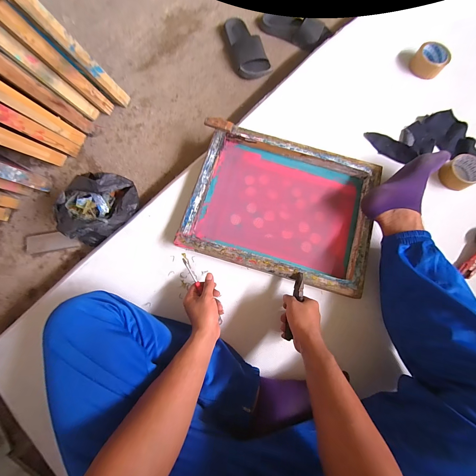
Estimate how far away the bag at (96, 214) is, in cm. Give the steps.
Opposite edges: (54, 208), (138, 208)
Actual span ≈ 21.2 cm
Span in pixels = 138 - 54 = 84 px
Focal length ≈ 240 px
Depth = focal length * actual span / span in pixels = 240 * 21.2 / 84 = 60.6 cm
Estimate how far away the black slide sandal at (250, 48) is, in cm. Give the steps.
Opposite edges: (232, 17), (257, 79)
Actual span ≈ 23.1 cm
Span in pixels = sqrt((257 - 232)^2 + (79 - 17)^2) = 67 px
Depth = focal length * actual span / span in pixels = 240 * 23.1 / 67 = 82.7 cm
